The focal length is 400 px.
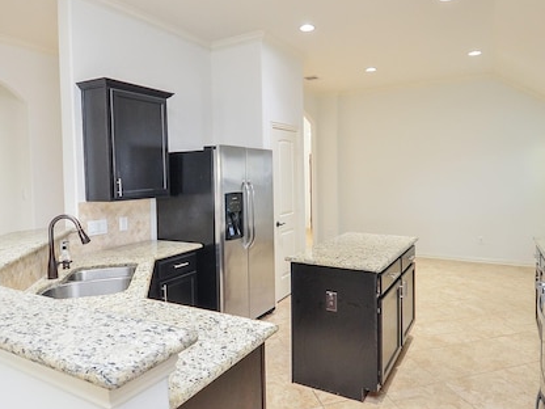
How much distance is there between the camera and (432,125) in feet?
20.3

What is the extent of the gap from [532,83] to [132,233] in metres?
5.14

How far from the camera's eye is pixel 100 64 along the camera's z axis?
10.7 ft

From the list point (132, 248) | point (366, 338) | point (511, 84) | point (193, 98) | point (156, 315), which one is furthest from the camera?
point (511, 84)

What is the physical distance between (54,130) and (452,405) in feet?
15.0

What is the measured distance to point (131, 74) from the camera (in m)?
3.53

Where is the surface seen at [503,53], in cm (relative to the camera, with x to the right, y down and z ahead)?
(267, -174, 440)

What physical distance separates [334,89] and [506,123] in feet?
8.92

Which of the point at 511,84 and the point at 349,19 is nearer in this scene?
the point at 349,19

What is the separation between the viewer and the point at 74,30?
308 centimetres

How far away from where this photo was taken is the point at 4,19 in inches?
140

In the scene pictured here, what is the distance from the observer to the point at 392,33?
4047 millimetres

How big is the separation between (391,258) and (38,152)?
386 centimetres

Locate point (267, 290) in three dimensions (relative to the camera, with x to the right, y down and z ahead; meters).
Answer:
(-0.04, 0.87, 4.07)

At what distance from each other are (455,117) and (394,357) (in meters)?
4.50

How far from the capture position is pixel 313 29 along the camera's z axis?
3.94m

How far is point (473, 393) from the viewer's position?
2.55 meters

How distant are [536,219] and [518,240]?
1.30 ft

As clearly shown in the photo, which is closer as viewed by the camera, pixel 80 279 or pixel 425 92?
pixel 80 279

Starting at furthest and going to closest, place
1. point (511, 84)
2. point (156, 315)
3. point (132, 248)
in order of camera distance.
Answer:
point (511, 84), point (132, 248), point (156, 315)

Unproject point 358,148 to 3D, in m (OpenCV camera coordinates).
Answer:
(1.52, -0.98, 6.87)

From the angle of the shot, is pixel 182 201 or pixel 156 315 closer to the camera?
pixel 156 315

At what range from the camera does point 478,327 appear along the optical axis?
361cm
